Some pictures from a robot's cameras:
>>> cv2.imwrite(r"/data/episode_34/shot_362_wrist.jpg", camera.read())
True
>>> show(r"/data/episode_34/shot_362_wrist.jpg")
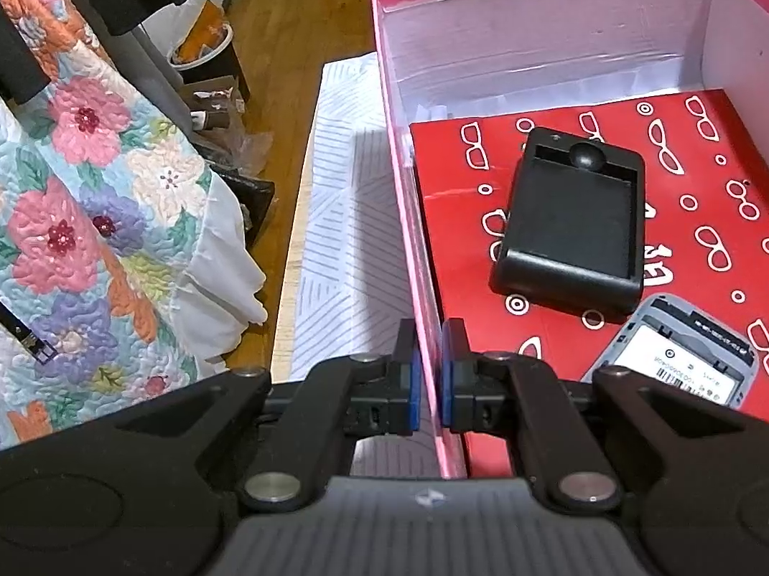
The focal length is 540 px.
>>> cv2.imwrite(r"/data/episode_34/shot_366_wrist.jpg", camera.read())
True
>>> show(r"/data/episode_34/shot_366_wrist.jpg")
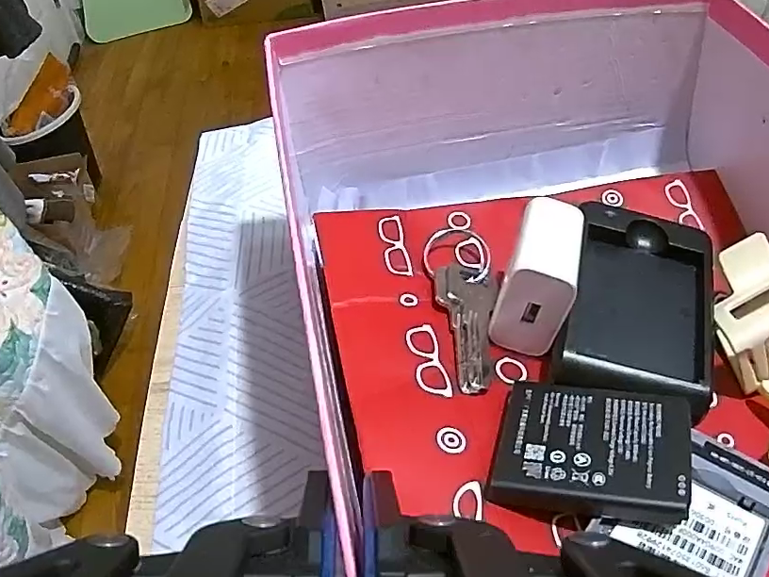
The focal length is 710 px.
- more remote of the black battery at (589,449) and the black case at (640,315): The black case.
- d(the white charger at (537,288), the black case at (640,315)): 1.9 inches.
